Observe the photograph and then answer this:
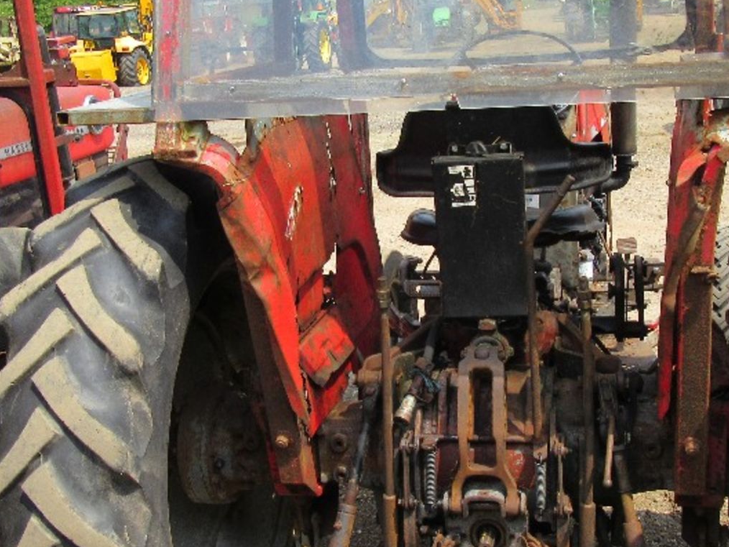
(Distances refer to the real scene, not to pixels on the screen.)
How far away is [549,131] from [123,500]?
1.32 m

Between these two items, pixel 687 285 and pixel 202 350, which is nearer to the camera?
pixel 687 285

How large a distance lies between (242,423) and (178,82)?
0.98 meters

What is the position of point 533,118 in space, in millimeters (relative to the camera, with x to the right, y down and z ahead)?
(418, -381, 2559)

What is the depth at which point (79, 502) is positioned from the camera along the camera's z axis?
208 cm

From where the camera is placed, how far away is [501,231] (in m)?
2.44

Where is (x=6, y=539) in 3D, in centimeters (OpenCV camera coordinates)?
(-71, 53, 211)

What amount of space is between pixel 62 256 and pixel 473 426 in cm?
104

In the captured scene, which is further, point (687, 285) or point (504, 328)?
point (504, 328)

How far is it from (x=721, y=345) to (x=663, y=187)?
23.4 ft

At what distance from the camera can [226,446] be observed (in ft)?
9.32

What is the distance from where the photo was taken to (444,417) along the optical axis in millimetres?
2593

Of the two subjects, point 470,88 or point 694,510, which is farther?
point 694,510

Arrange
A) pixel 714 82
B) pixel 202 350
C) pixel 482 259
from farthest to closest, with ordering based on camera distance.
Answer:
pixel 202 350 → pixel 482 259 → pixel 714 82

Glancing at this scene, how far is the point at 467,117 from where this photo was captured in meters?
2.53

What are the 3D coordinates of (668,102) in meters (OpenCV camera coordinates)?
(0.63, -0.36, 2.15)

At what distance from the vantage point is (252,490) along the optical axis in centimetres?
319

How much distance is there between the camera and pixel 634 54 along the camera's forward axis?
256 centimetres

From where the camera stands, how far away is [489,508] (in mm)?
2466

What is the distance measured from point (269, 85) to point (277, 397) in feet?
2.47

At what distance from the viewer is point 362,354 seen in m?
3.39

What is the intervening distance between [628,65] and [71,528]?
1.53 metres

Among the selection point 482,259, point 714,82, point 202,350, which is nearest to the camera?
point 714,82
